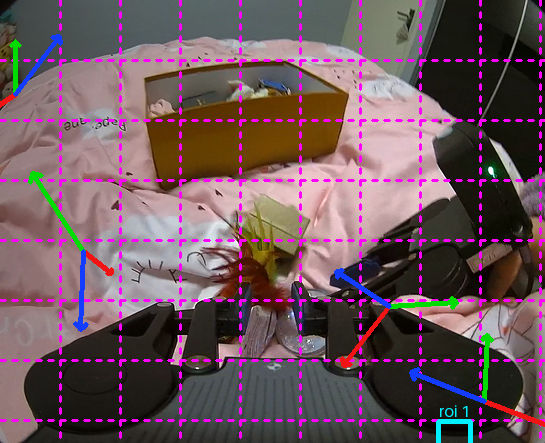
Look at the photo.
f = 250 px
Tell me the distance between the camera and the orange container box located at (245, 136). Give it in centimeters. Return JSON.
{"estimate_cm": 33.0}

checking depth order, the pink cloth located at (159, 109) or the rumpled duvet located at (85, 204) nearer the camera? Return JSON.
{"estimate": "rumpled duvet"}

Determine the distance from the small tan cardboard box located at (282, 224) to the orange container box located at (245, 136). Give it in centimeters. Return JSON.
{"estimate_cm": 15.2}

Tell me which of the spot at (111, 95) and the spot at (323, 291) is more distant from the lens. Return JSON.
{"estimate": "spot at (111, 95)"}

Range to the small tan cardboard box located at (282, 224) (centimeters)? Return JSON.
{"estimate_cm": 25.2}

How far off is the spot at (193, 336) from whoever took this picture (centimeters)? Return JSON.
{"estimate_cm": 7.4}

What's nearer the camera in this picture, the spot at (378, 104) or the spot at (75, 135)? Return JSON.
{"estimate": "spot at (75, 135)"}

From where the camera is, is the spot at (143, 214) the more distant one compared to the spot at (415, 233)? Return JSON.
{"estimate": true}

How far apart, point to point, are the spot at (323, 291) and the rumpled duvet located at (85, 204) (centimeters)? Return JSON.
{"estimate_cm": 27.4}

